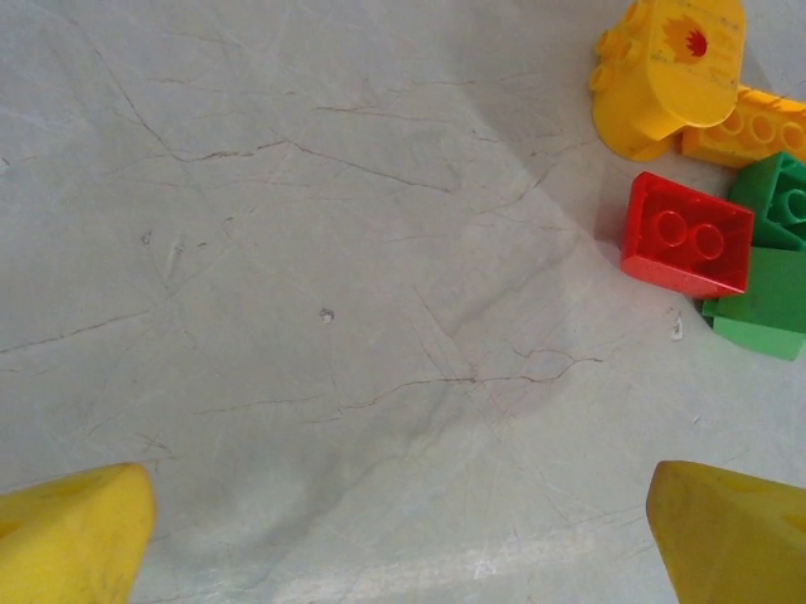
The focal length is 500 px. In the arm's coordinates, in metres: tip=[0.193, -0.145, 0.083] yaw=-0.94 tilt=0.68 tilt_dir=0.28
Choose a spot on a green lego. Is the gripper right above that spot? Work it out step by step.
Green lego: at (771, 188)
Where the gripper would land: (342, 450)
Offset right in the image ~ 0.156 m
Offset up in the image ~ 0.092 m
Image right, in the arm's axes = (cos(yaw), sin(yaw)) = (cos(-0.94), sin(-0.94)) = (0.590, -0.808)
Image up, in the arm's axes = (-sin(yaw), cos(yaw)) = (0.808, 0.590)
Move = offset right * image right + offset up * image up = 0.156 * (0.590, -0.808) + 0.092 * (0.808, 0.590) = (0.166, -0.072) m
Goal = tip + move = (0.193, -0.145) + (0.166, -0.072) = (0.359, -0.217) m
Distance to move = sqrt(0.166**2 + (-0.072)**2) = 0.181 m
Lined up (within 0.02 m)? 0.181 >= 0.02, so no
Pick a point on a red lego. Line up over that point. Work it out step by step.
Red lego: at (686, 238)
Where the gripper would land: (342, 450)
Offset right in the image ~ 0.119 m
Offset up in the image ~ 0.071 m
Image right, in the arm's axes = (cos(yaw), sin(yaw)) = (cos(-0.94), sin(-0.94)) = (0.590, -0.808)
Image up, in the arm's axes = (-sin(yaw), cos(yaw)) = (0.808, 0.590)
Move = offset right * image right + offset up * image up = 0.119 * (0.590, -0.808) + 0.071 * (0.808, 0.590) = (0.128, -0.054) m
Goal = tip + move = (0.193, -0.145) + (0.128, -0.054) = (0.321, -0.199) m
Distance to move = sqrt(0.128**2 + (-0.054)**2) = 0.139 m
Lined up already (within 0.02 m)? 0.139 >= 0.02, so no
